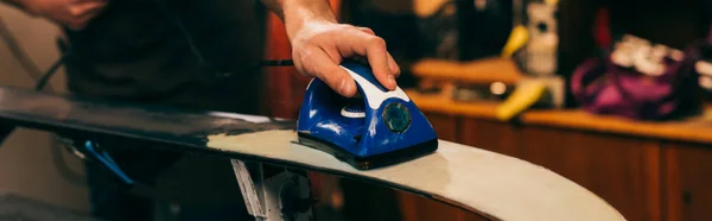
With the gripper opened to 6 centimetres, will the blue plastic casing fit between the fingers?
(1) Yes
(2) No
2
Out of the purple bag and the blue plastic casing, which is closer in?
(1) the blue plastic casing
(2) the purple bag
1
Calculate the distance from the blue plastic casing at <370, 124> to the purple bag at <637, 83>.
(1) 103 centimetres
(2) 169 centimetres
1
